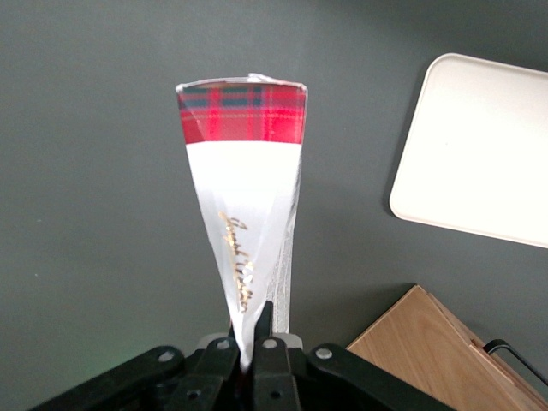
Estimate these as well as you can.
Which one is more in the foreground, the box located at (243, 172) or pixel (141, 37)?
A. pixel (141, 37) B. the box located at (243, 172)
B. the box located at (243, 172)
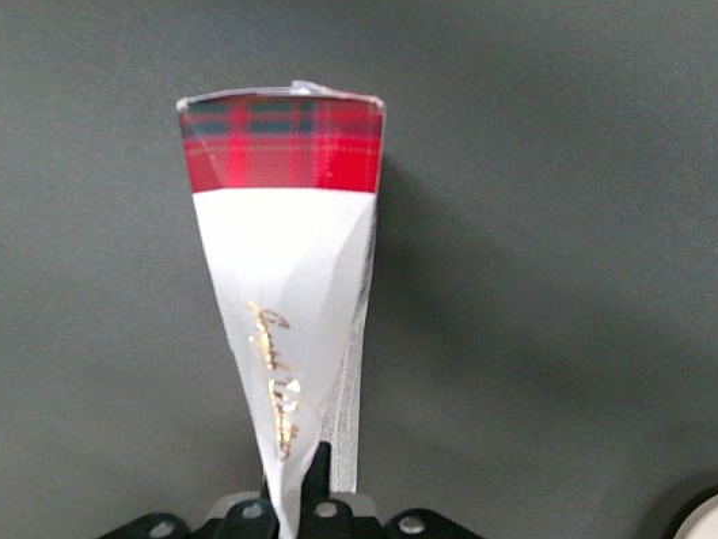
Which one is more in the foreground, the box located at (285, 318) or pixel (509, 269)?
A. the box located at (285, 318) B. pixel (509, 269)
A. the box located at (285, 318)
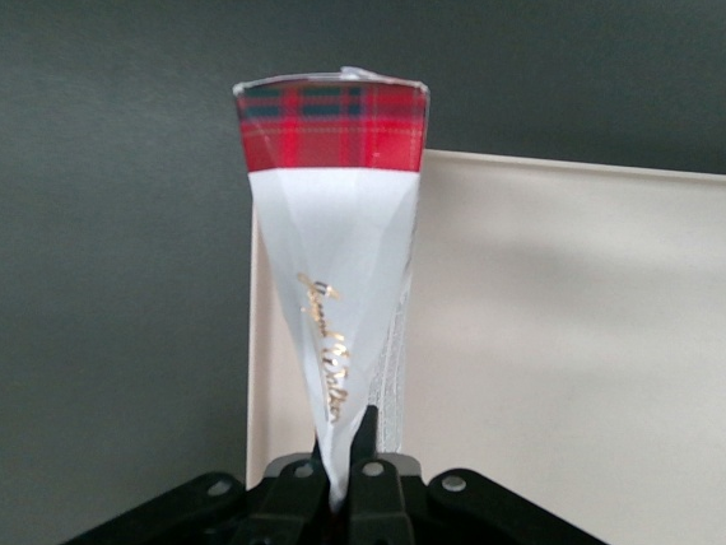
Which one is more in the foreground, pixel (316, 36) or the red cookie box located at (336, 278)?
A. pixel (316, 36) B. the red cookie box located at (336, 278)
B. the red cookie box located at (336, 278)
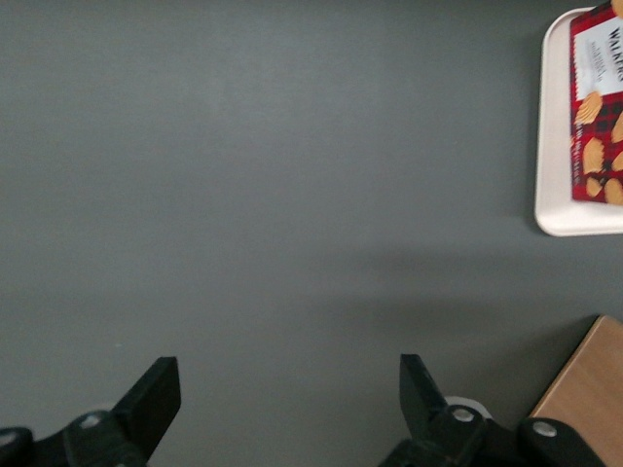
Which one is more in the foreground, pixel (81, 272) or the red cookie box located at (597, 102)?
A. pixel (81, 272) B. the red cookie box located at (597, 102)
B. the red cookie box located at (597, 102)
